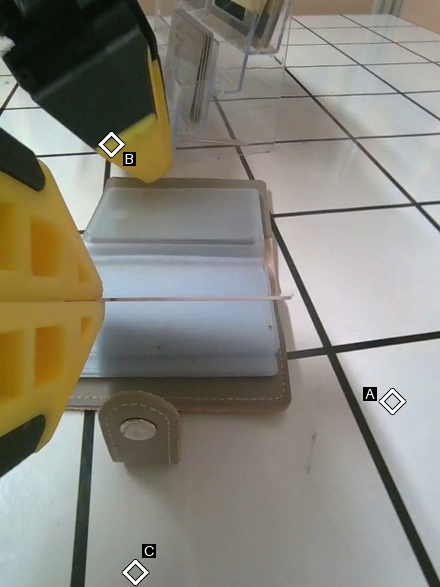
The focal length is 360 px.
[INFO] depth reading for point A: 139 mm
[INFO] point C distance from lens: 102 mm
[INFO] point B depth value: 183 mm
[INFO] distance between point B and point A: 175 mm
